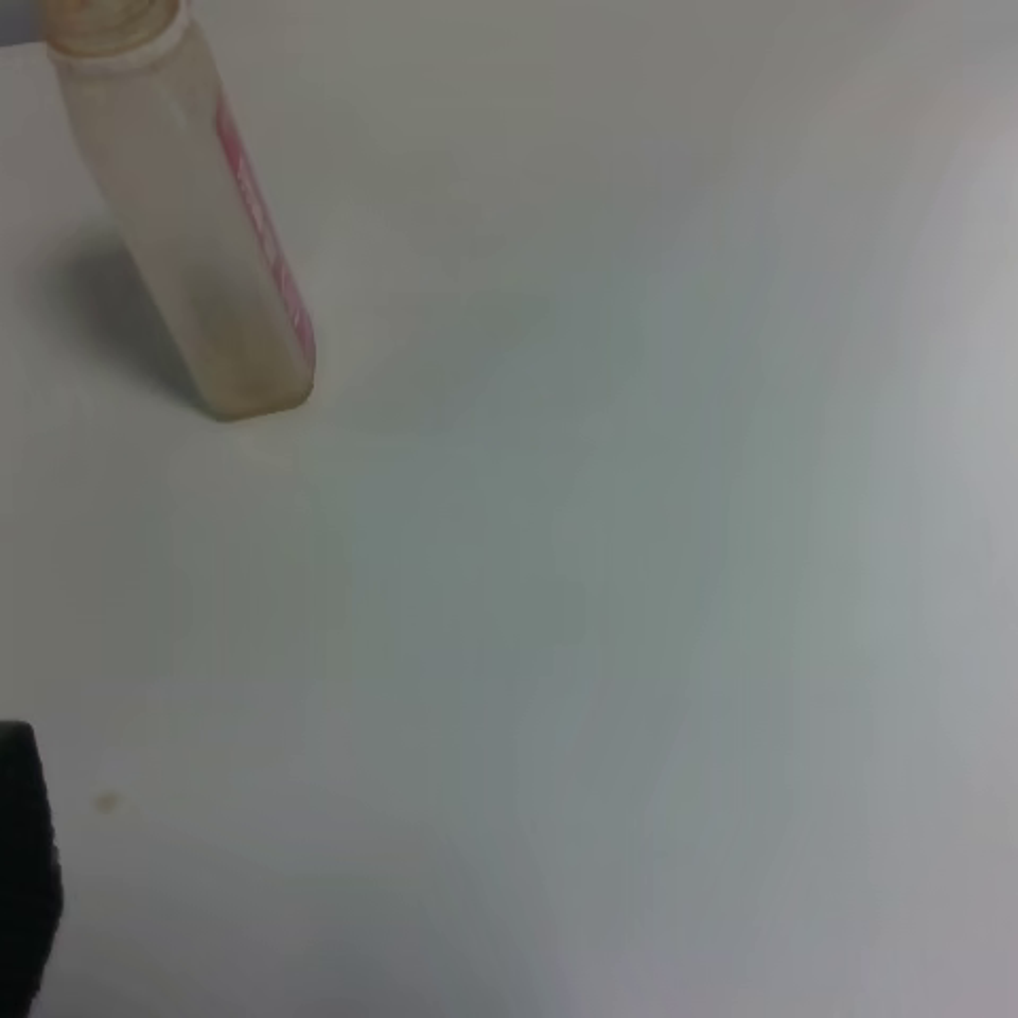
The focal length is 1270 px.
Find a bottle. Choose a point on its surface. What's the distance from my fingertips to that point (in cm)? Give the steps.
Where the fingertips would meet: at (600, 844), depth ≈ 12.0 cm
Bottle: at (147, 107), depth ≈ 33.1 cm
Ahead = object depth - fingertip depth = 33.1 - 12.0 = 21.1 cm
Right of the fingertips ≈ -10.8 cm
Down from the fingertips ≈ -13.6 cm
Total distance = √(ahead² + right² + down²) = √(21.1² + (-10.8)² + (-13.6)²) = 27.3 cm
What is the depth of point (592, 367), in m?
0.438
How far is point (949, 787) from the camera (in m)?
0.336
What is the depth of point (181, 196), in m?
0.351
